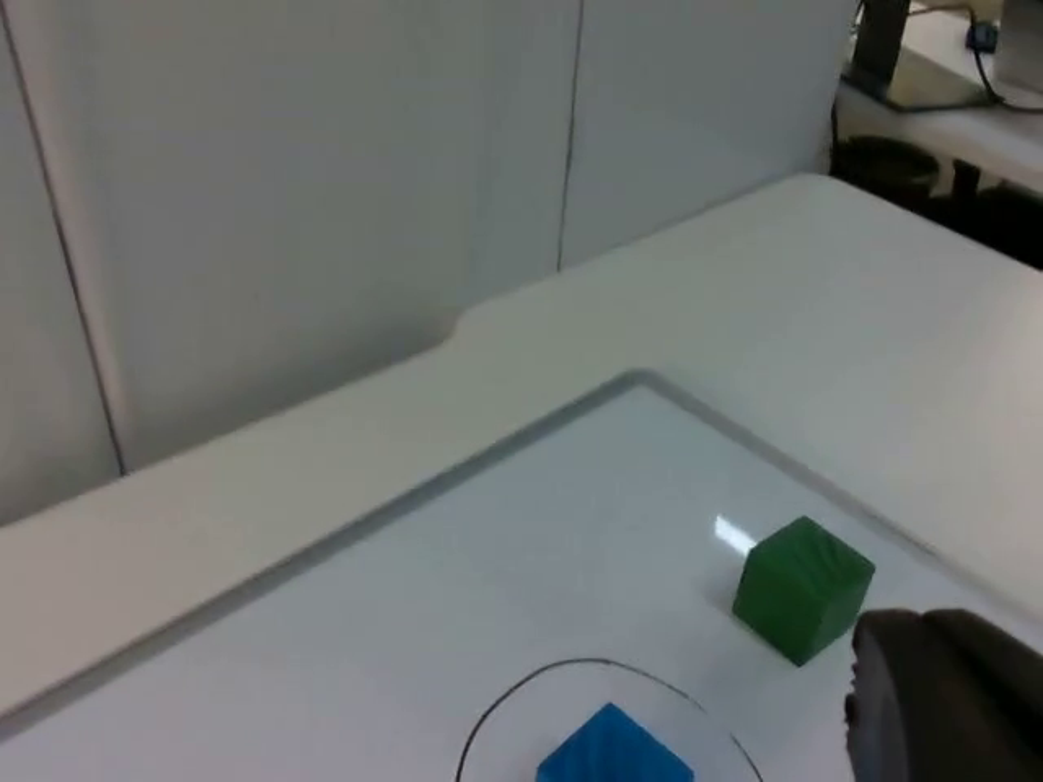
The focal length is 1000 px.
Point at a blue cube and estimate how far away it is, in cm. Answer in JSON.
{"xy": [615, 755], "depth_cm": 43.7}
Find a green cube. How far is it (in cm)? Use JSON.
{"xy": [802, 592], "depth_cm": 53.1}
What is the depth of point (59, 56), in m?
0.499
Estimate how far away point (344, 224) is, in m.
0.690
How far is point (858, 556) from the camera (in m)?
0.550
